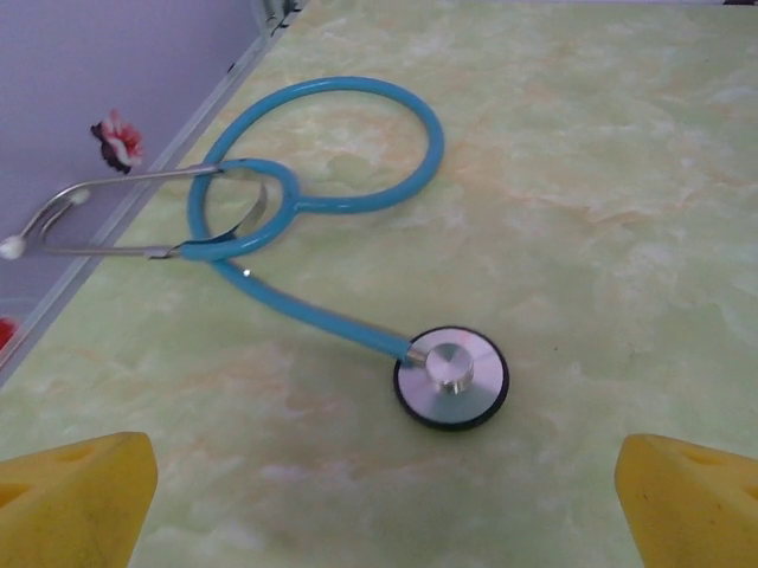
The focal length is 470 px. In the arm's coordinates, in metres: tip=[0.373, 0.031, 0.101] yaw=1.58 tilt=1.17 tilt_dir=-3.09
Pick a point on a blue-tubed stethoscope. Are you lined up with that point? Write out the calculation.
Blue-tubed stethoscope: at (320, 201)
Where the gripper would land if lowered vertically: (409, 516)
Error right in the image ≈ -0.040 m
Error up in the image ≈ 0.140 m
Image right, in the arm's axes = (cos(yaw), sin(yaw)) = (cos(1.58), sin(1.58)) = (-0.009, 1.000)
Image up, in the arm's axes = (-sin(yaw), cos(yaw)) = (-1.000, -0.009)
Move = error right × image right + error up × image up = -0.040 × (-0.009, 1.000) + 0.140 × (-1.000, -0.009) = (-0.140, -0.041) m
Goal = tip + move = (0.373, 0.031) + (-0.140, -0.041) = (0.233, -0.010) m
Distance to move = √((-0.140)² + (-0.041)²) = 0.146 m
Lined up (within 0.02 m)? 0.146 ≥ 0.02, so no
